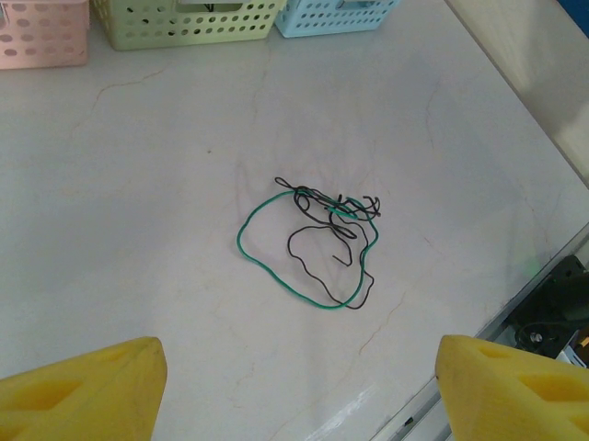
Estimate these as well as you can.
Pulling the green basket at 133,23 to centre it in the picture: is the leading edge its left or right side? right
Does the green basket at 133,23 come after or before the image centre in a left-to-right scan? before
